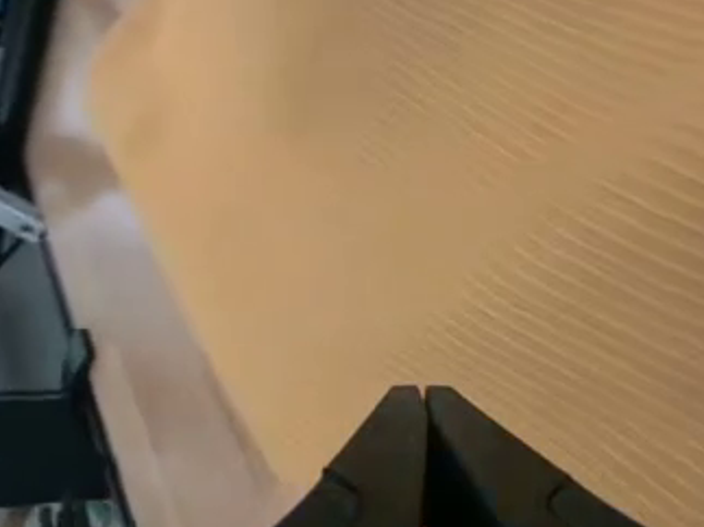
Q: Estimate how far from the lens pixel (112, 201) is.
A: Approximately 41.6 cm.
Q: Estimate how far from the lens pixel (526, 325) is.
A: Approximately 16.9 cm.
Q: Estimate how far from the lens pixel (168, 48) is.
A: Approximately 36.4 cm.
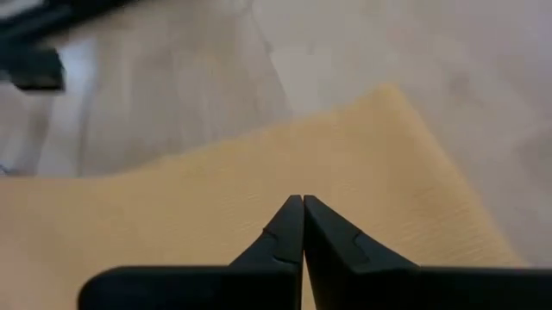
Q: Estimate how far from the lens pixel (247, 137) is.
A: Approximately 20.9 cm.
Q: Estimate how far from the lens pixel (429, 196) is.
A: Approximately 15.9 cm.
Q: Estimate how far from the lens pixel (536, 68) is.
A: Approximately 18.5 cm.
